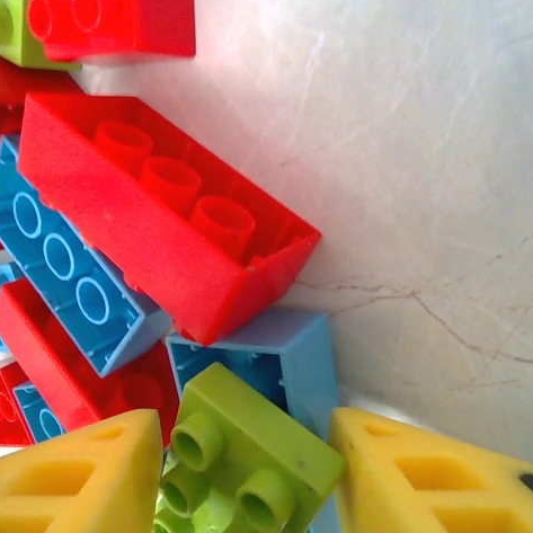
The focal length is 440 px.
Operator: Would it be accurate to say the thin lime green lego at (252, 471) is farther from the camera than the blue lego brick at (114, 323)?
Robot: No
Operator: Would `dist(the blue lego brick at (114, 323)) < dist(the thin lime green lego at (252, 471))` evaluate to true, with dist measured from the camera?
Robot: No
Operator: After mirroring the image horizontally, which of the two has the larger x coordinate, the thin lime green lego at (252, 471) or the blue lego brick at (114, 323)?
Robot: The blue lego brick
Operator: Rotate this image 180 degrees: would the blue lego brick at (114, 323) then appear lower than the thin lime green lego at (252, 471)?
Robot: Yes
